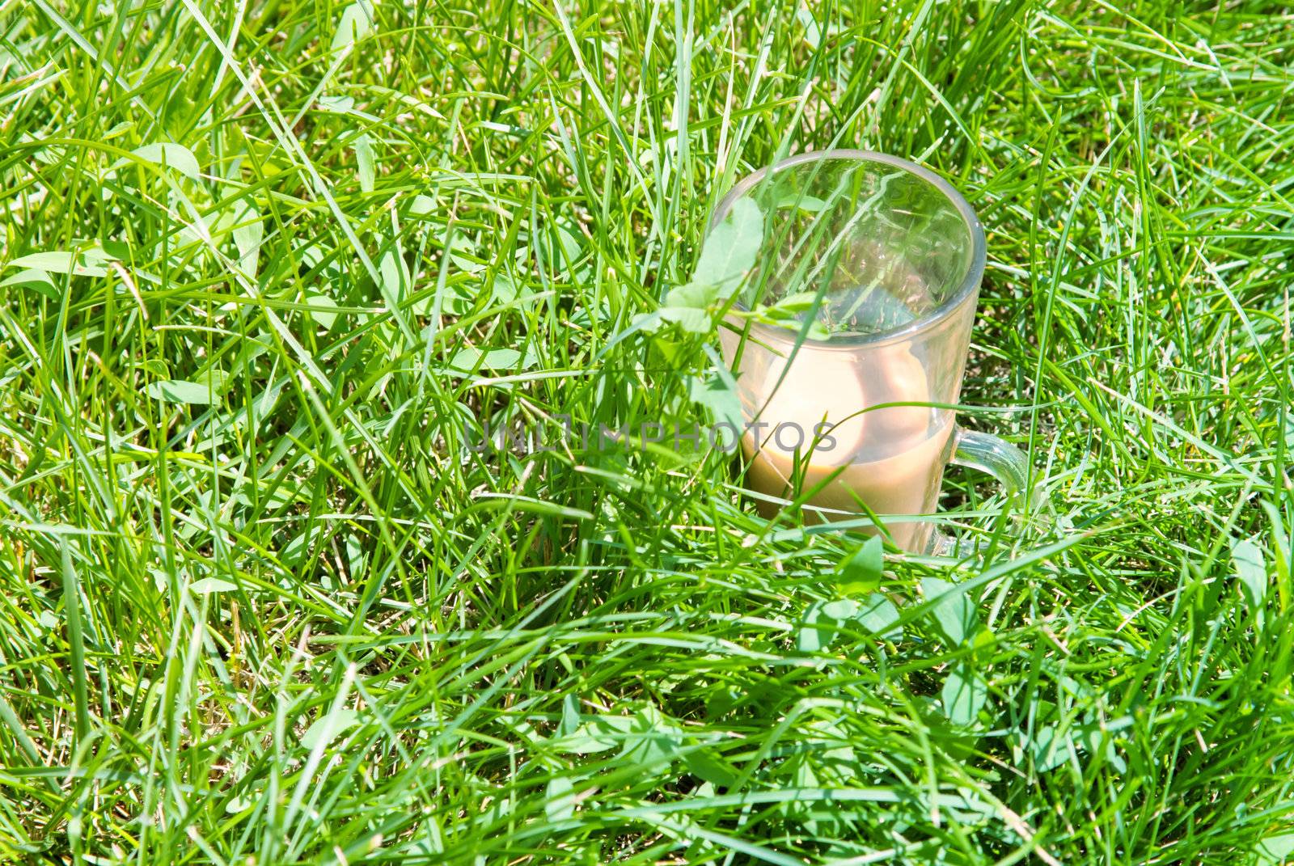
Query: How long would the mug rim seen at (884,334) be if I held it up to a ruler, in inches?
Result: Maybe 3.2 inches.
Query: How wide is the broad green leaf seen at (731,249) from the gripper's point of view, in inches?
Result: About 0.6 inches across.
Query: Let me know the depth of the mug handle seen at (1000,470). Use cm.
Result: Looks like 57.0 centimetres.
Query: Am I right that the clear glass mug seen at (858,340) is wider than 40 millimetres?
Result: yes
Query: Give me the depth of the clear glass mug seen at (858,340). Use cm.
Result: It's roughly 50.8 centimetres from the lens.
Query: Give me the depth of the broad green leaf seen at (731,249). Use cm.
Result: Looks like 48.0 centimetres.
